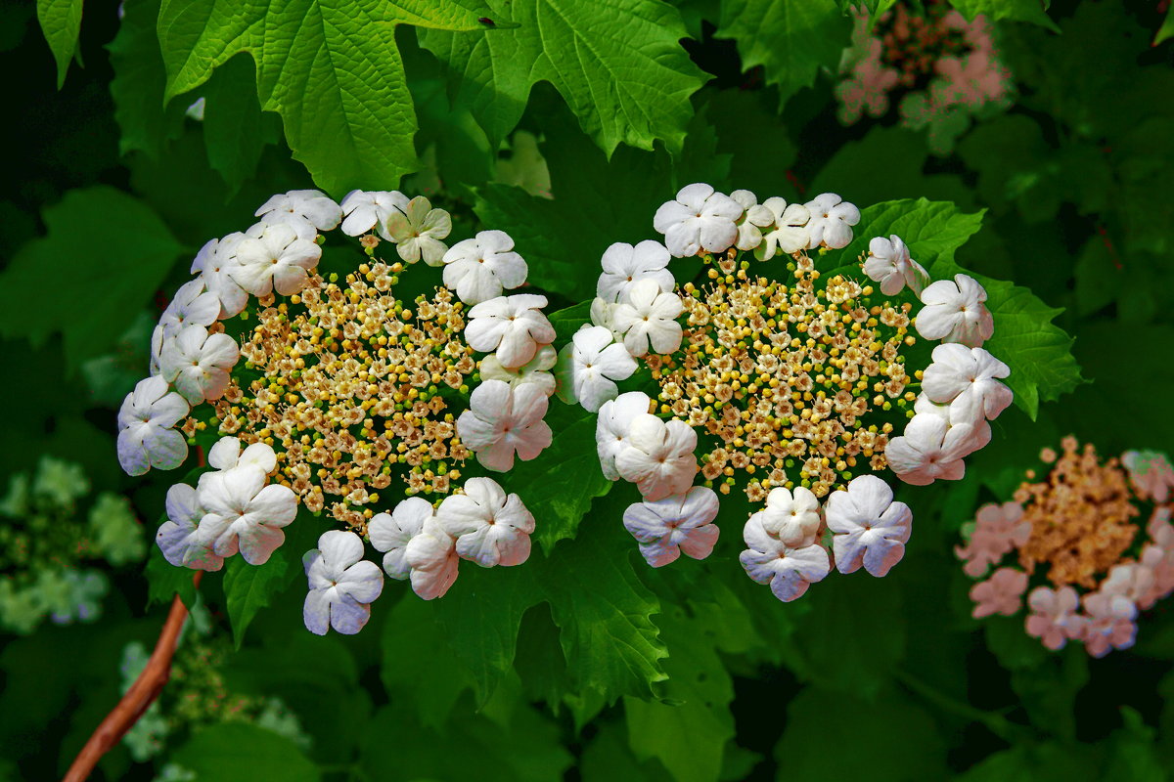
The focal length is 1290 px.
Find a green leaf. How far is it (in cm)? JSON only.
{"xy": [1004, 299], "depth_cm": 29.1}
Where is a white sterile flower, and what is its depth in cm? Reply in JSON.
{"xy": [339, 584], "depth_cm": 26.4}
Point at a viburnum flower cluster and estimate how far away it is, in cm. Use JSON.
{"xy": [779, 383], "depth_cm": 26.2}
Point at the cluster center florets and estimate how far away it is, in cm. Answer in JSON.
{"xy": [787, 376], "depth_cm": 26.0}
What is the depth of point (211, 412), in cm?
27.6
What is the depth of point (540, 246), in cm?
30.9
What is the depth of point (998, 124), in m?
0.42
